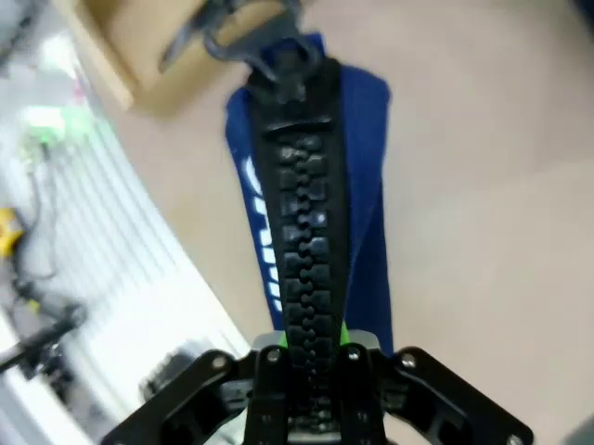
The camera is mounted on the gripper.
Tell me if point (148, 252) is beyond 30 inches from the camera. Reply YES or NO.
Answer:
NO.
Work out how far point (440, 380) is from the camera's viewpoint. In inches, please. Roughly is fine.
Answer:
Its depth is about 4 inches.
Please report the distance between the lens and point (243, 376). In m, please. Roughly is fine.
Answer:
Roughly 0.10 metres.
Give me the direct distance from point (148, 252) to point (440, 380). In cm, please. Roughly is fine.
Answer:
That's roughly 54 centimetres.
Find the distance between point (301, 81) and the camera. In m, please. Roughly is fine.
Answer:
0.09 metres from the camera.
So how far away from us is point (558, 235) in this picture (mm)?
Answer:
It's about 315 millimetres away.
